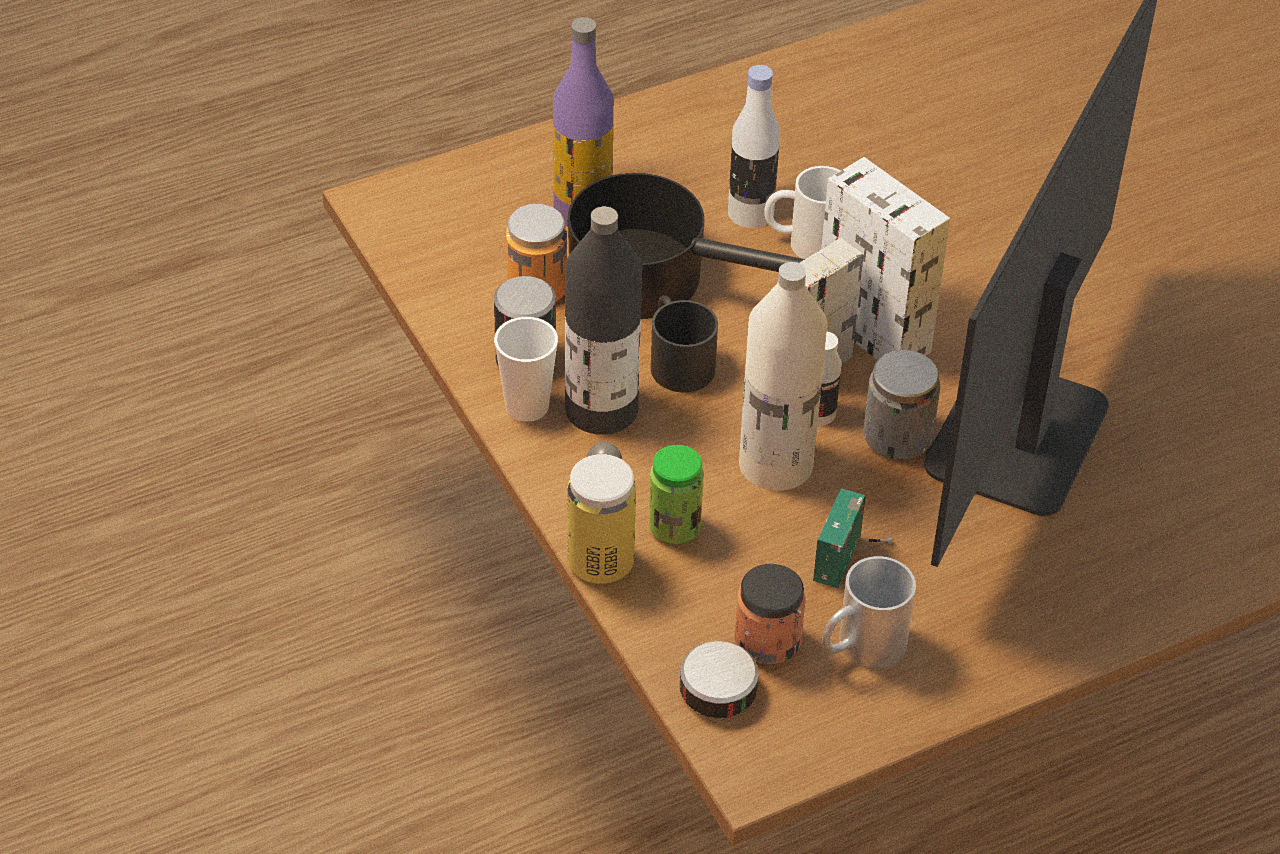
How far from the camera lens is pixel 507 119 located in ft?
15.16

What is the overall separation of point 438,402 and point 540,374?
109.8 cm

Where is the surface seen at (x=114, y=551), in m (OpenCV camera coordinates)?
(-0.787, 0.186, 3.920)

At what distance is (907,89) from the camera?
3570 mm

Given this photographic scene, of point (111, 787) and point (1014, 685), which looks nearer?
point (1014, 685)

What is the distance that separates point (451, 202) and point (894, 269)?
2.076ft

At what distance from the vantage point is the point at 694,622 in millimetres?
2923

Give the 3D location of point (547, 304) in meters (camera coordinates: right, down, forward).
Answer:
(-0.110, -0.146, 3.110)

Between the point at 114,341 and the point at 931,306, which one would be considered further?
the point at 114,341

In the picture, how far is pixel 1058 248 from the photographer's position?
2925 mm

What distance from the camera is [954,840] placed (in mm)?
3594

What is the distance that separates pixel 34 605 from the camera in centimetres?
384.6

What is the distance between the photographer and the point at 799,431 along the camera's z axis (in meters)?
2.99

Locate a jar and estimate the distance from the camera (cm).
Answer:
[676, 494], 293.2 cm

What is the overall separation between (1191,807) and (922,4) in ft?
3.89

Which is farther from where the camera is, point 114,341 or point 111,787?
point 114,341

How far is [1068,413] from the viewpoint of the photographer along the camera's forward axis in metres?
3.14

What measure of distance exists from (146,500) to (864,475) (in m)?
1.37
